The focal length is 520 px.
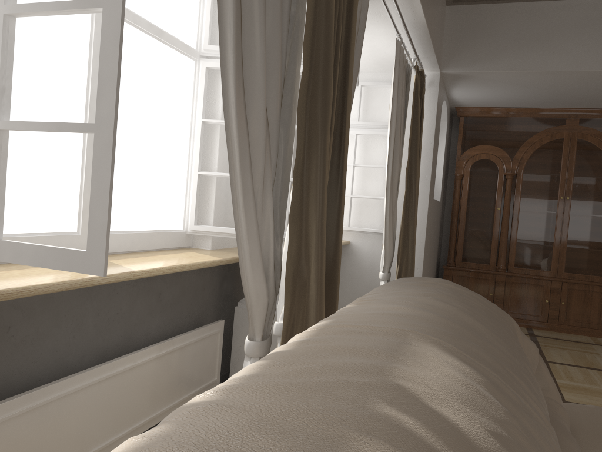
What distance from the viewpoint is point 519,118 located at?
5.54 metres

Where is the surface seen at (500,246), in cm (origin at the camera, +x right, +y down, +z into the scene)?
(213, 22, 559)

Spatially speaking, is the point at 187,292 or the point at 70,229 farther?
the point at 187,292

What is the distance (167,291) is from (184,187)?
1.91 feet

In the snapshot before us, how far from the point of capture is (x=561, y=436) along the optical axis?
1.07 meters

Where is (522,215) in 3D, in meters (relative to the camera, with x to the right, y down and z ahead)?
(2.36, -0.12, 5.53)

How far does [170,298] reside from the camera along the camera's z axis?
8.03 feet

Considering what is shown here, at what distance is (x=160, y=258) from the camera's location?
86.6 inches

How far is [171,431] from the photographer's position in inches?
16.0

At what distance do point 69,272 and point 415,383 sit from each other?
4.53 ft

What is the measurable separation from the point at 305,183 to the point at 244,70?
0.42 metres

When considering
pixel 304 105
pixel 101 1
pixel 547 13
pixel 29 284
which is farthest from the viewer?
pixel 547 13

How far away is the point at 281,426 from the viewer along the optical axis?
401mm

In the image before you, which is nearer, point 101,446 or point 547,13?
point 101,446

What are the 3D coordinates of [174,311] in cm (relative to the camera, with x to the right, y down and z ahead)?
(-61, 41, 249)

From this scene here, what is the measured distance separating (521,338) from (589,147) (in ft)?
15.6

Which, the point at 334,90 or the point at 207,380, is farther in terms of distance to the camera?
the point at 207,380

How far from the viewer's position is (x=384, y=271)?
3.99 meters

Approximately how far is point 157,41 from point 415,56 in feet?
7.58

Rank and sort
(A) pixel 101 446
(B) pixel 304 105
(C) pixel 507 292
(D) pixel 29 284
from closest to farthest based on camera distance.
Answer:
(D) pixel 29 284
(B) pixel 304 105
(A) pixel 101 446
(C) pixel 507 292

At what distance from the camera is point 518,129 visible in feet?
18.2

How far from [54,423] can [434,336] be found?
1421 mm

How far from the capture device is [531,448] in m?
0.55
